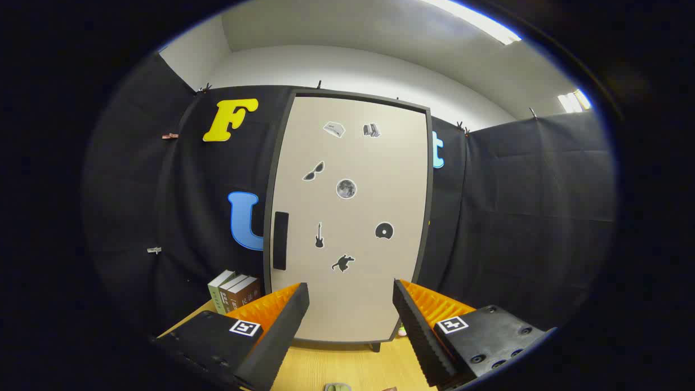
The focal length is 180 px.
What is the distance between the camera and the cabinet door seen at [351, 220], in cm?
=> About 40.7 cm from the camera.
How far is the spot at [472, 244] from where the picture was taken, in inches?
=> Estimated at 34.5 in.
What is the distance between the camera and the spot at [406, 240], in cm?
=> Its depth is about 41.1 cm.
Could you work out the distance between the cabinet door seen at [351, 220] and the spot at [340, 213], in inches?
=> 1.2 in or so.
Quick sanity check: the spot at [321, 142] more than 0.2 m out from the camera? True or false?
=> true
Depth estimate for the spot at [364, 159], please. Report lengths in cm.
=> Estimated at 41.6 cm.
